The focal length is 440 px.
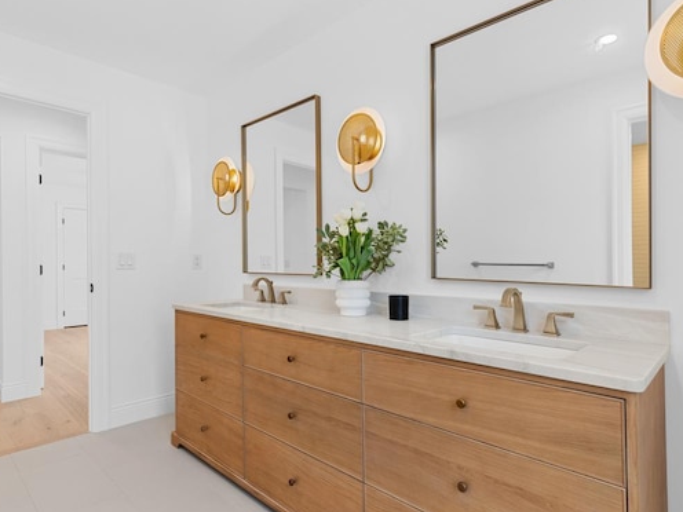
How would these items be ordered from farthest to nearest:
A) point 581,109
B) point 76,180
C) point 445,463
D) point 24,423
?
point 76,180 → point 24,423 → point 581,109 → point 445,463

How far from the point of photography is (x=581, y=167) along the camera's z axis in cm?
150

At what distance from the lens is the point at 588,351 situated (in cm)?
122

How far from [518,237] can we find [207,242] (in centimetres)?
242

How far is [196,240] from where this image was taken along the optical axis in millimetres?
3392

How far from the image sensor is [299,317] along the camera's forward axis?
200cm

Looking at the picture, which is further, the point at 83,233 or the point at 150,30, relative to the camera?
the point at 83,233

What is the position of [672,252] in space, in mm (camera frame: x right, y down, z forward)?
(1026, -10, 1320)

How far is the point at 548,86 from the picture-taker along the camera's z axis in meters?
1.59

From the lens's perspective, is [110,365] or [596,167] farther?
[110,365]

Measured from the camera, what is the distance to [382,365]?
1440 millimetres

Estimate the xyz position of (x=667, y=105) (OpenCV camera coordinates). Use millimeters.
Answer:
(1013, -468, 1333)

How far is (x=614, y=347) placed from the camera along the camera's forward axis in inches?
50.1

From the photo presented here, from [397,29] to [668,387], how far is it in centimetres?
182

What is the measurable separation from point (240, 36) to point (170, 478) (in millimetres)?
2453

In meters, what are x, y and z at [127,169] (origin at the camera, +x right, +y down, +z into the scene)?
(-1.46, -0.58, 3.02)

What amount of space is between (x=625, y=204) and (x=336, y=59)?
5.40ft

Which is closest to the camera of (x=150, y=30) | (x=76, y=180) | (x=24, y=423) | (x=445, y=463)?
(x=445, y=463)

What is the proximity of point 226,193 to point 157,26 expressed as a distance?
3.51 ft

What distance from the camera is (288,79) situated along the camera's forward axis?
107 inches

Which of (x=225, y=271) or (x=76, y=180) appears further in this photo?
(x=76, y=180)

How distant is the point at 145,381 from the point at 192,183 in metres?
1.49

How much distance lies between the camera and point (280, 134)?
2.74 metres
